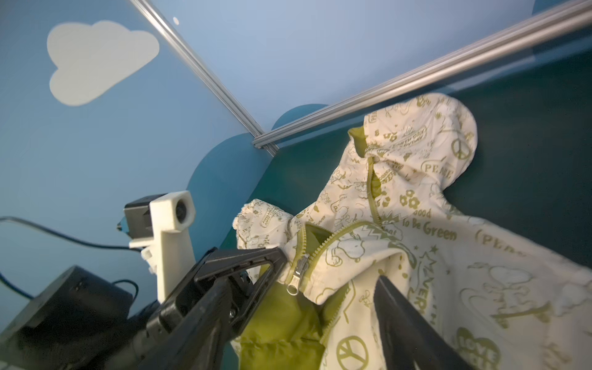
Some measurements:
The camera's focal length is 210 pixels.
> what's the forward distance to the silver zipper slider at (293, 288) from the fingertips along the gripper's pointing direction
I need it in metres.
It's 0.066 m.
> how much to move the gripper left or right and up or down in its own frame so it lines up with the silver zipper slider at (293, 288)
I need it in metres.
Shift 0.002 m to the left and 0.095 m down.
